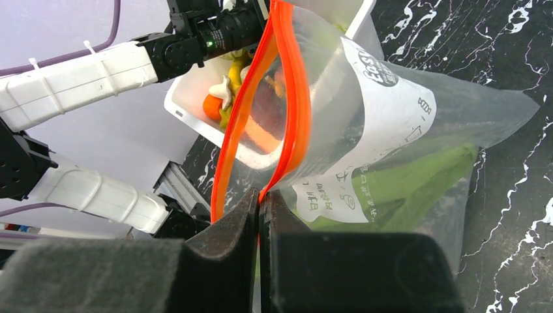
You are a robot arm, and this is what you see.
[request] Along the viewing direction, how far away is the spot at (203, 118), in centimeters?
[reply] 68.4 cm
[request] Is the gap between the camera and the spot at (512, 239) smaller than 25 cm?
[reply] no
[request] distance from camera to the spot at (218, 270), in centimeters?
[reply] 5.0 cm
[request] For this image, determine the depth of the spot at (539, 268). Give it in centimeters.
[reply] 29.9 cm
